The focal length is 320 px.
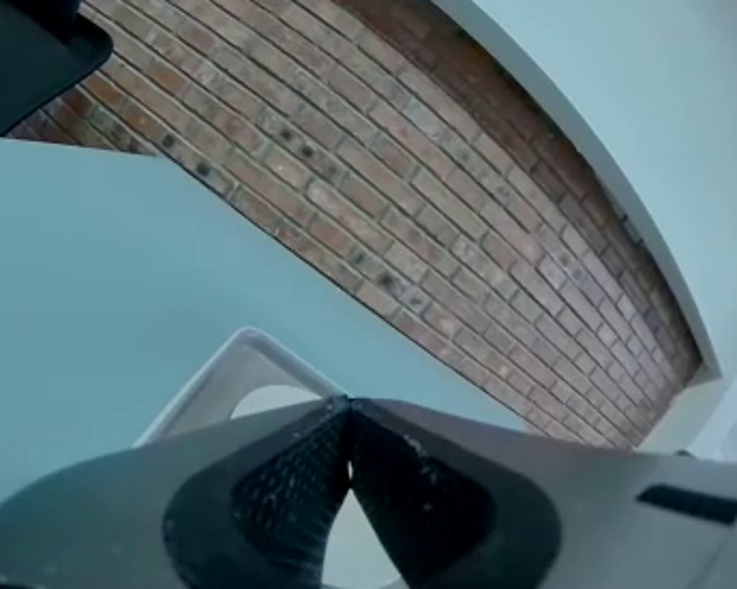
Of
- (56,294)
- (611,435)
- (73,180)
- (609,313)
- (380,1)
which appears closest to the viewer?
(56,294)

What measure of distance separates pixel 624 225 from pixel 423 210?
0.706 metres

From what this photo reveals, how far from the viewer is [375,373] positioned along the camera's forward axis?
1.709 ft

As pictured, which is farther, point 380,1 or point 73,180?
point 380,1

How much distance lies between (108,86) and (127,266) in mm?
696

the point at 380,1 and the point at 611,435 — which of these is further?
the point at 611,435

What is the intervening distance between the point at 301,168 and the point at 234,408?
2.034 ft

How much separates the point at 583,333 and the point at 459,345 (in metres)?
0.461

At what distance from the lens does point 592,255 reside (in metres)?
0.902

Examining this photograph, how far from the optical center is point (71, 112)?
56.1 cm

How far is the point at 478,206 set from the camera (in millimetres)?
796

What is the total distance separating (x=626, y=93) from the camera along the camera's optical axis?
611mm

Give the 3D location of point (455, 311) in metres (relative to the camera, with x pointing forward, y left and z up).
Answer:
(0.882, -0.237, -0.050)

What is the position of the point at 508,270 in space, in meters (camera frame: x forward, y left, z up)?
(0.869, -0.391, 0.058)

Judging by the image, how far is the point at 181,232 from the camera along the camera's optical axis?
42.0 centimetres

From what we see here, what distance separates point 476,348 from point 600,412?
0.722m

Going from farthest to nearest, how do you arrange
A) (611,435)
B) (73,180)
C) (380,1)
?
(611,435) → (380,1) → (73,180)

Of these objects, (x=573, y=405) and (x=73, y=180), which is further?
(x=573, y=405)

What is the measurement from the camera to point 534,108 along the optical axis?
728 mm

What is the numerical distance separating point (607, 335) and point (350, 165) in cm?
103.6

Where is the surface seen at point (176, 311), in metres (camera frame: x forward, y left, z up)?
(0.282, 0.182, -0.021)

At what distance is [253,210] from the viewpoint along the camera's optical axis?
0.718 meters

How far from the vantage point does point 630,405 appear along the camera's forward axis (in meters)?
1.176
